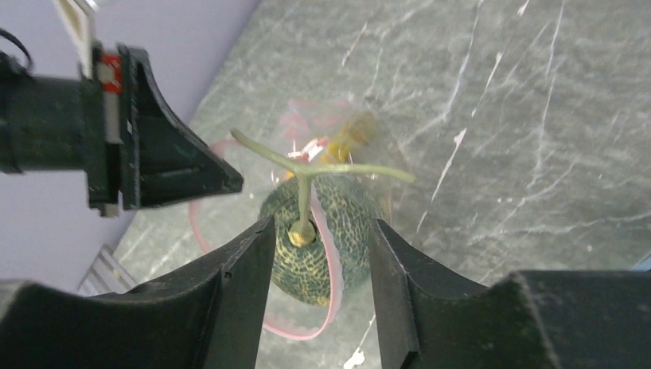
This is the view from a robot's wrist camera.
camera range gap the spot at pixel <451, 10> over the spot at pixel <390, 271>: 40cm
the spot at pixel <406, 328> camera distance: 7cm
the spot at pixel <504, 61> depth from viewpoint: 43cm
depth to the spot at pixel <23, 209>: 56cm
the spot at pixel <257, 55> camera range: 66cm
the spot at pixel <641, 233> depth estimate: 31cm
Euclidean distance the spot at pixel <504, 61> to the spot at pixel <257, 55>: 44cm
